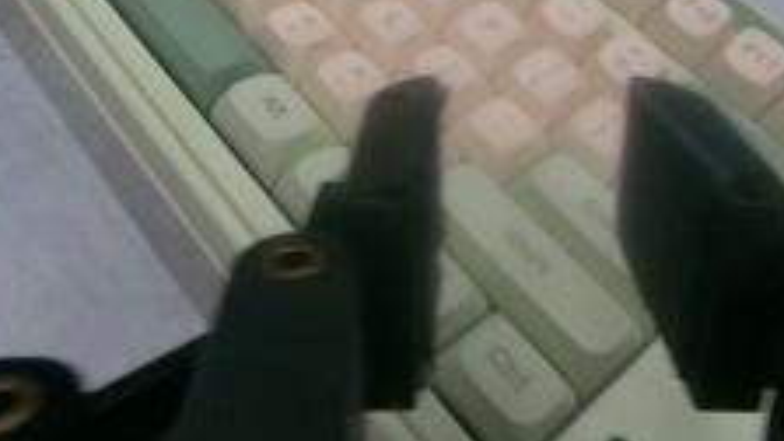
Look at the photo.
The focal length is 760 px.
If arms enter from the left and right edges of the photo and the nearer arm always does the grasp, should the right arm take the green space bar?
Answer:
no
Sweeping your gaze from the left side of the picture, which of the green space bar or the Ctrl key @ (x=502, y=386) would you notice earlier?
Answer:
the green space bar
